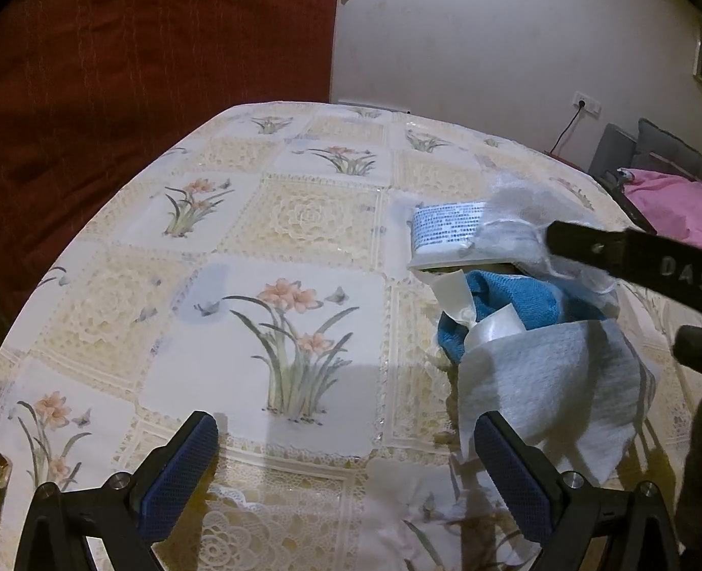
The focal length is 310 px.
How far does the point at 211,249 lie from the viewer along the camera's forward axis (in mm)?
186

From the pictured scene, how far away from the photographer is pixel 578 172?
0.44 metres

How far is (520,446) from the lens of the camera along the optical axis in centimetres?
7.5

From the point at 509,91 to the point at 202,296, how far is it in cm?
182.0

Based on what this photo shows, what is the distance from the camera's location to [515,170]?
0.35 metres

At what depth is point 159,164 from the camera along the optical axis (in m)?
0.28

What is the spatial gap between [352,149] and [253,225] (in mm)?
161

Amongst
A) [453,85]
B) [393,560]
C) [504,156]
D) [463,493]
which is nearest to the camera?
[393,560]

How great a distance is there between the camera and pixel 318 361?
0.457 feet

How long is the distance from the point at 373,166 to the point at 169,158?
0.22m

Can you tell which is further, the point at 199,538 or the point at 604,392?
the point at 604,392

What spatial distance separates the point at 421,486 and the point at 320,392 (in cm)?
5.9

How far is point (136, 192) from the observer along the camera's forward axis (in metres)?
0.24

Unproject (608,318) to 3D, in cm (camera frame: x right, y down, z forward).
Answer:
(13.9, 1.2, 12.6)

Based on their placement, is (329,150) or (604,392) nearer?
(604,392)

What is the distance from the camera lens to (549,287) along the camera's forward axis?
133 mm

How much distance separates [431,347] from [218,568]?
0.14 metres

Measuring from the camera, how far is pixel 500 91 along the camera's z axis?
4.320ft

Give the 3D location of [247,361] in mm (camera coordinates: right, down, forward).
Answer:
(-48, 34, 135)

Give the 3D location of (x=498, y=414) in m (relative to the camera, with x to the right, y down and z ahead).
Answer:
(0.051, 0.043, 0.093)

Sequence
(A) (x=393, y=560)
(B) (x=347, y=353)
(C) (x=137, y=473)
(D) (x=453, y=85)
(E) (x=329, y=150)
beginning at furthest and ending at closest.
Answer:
(D) (x=453, y=85)
(E) (x=329, y=150)
(B) (x=347, y=353)
(A) (x=393, y=560)
(C) (x=137, y=473)

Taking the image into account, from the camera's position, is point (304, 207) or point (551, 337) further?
point (304, 207)

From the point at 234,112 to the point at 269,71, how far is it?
0.62m
